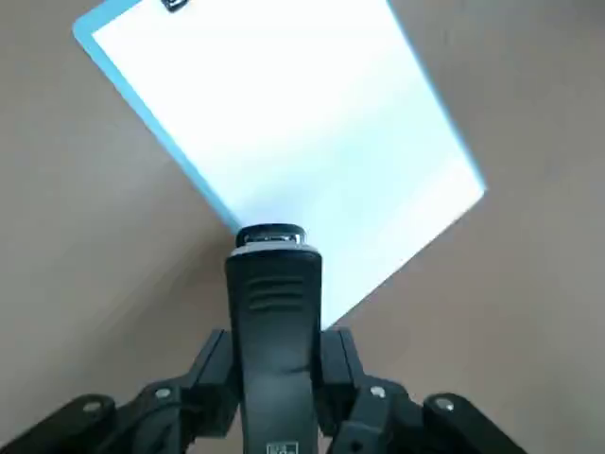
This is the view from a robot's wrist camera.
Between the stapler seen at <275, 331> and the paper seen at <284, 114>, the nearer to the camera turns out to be the stapler.
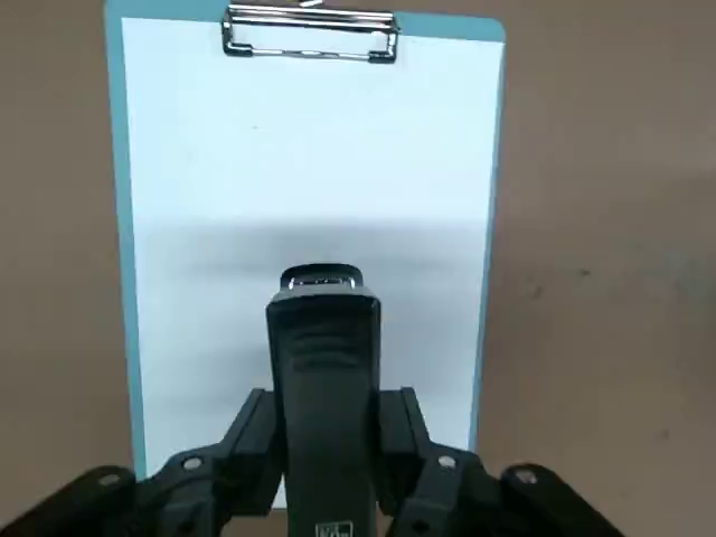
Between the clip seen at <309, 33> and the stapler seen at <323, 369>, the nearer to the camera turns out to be the stapler.
